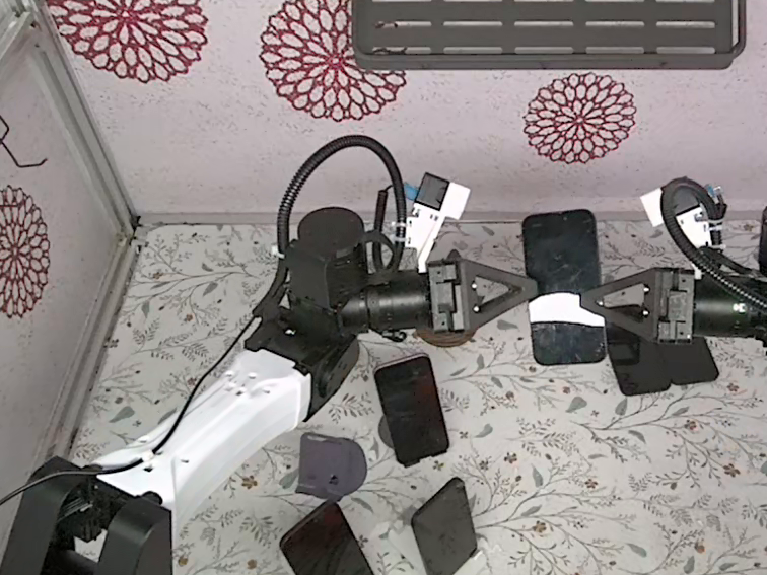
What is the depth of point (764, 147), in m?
1.189
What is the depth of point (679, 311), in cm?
64.5
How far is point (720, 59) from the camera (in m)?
0.952
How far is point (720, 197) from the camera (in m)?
0.683
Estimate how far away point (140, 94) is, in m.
1.097
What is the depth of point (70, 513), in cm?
49.0
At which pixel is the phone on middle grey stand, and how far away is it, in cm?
(411, 405), 90.5 cm
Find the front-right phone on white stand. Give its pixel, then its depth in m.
(443, 530), 0.932 m
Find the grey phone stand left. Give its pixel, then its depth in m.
(331, 468), 0.906 m
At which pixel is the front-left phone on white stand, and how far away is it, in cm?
(338, 574), 98.1 cm
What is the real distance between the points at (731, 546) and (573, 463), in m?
0.207
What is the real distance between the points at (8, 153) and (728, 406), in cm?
95.3
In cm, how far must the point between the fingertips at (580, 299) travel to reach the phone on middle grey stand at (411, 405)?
28.4
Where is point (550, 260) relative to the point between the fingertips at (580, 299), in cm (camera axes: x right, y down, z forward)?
-2.8, -3.8, 0.5
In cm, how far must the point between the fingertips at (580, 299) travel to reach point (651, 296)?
6.8
